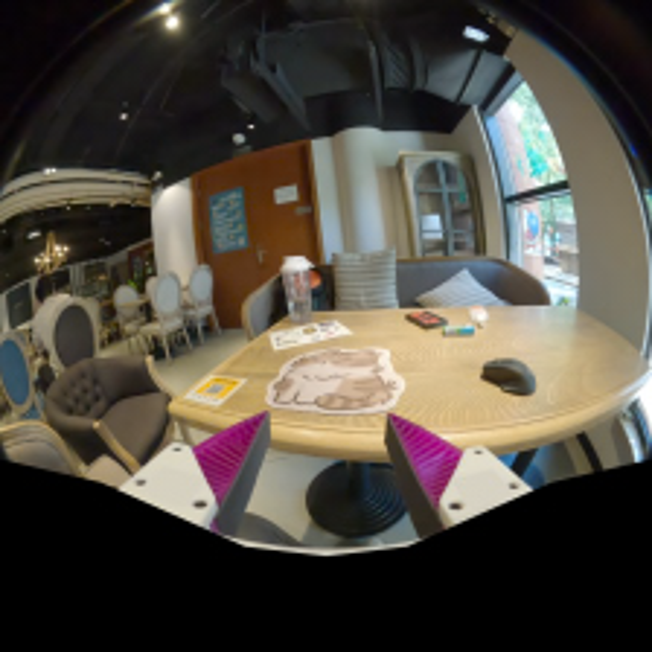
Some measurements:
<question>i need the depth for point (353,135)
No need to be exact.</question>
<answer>Somewhere near 237 cm.</answer>
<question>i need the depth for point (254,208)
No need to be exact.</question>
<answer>Somewhere near 313 cm.</answer>
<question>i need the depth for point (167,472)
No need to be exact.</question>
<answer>Somewhere near 8 cm.</answer>
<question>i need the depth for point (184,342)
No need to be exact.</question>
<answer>Somewhere near 337 cm.</answer>
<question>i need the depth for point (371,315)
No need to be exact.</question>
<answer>Somewhere near 85 cm.</answer>
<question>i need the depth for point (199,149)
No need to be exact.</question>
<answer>Somewhere near 270 cm.</answer>
